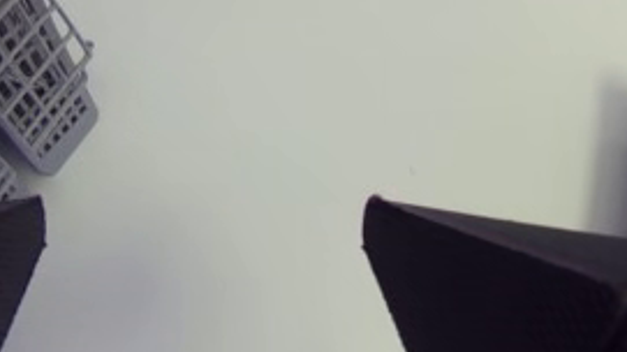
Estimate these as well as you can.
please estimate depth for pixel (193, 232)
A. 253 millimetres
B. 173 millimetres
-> A.
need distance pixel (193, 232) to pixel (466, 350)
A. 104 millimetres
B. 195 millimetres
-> B.
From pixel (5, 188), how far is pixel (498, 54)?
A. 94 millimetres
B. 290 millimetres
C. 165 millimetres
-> B.
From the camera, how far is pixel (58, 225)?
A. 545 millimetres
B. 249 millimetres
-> B.
